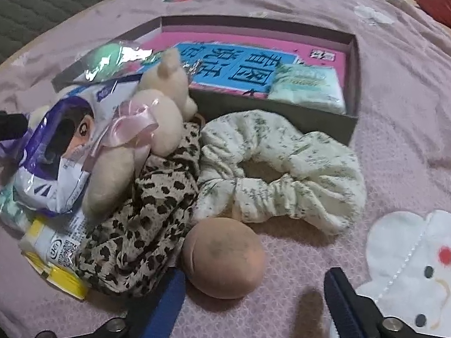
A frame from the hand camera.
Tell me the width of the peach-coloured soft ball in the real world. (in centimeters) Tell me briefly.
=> I'd estimate 3.7 centimetres.
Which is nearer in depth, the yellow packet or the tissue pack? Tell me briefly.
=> Pretty sure it's the yellow packet.
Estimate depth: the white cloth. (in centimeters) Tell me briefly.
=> 13.5 centimetres.
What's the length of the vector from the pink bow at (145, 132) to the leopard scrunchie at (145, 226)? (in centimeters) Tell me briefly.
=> My estimate is 4.3 centimetres.
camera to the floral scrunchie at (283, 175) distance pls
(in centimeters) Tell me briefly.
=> Close to 15.5 centimetres.
